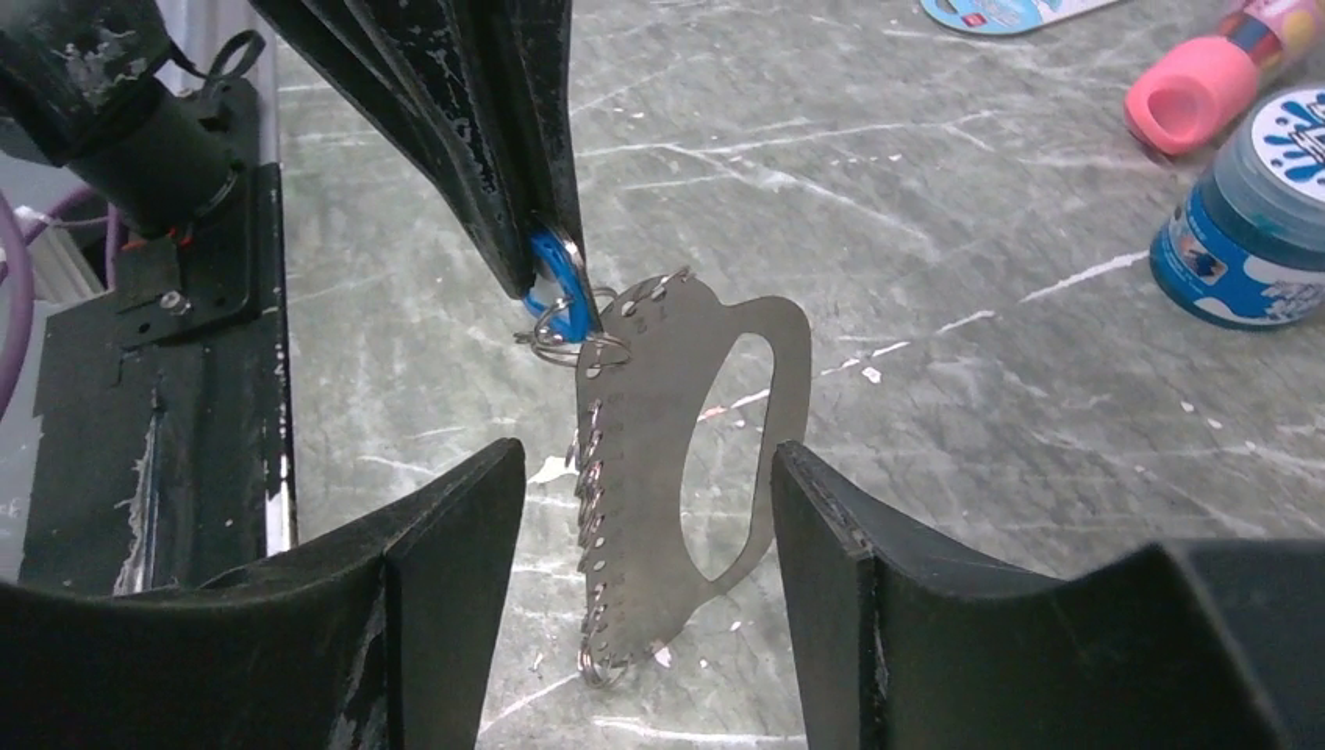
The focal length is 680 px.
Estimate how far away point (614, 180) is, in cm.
36.3
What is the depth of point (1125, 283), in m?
0.295
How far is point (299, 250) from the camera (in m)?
0.369
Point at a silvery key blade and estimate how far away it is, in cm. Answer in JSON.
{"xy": [641, 397], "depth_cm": 16.5}
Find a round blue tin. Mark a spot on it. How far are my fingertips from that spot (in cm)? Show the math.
Where the fingertips would meet: pixel (648, 457), depth ≈ 14.9 cm
Round blue tin: pixel (1239, 241), depth ≈ 24.9 cm
Forward = object depth − fingertip depth = 24.9 − 14.9 = 10.0 cm
Right of the fingertips ≈ 21.5 cm
Down from the fingertips ≈ -6.7 cm
Straight-line distance = √(forward² + right² + down²) = √(10.0² + 21.5² + (-6.7)²) = 24.6 cm
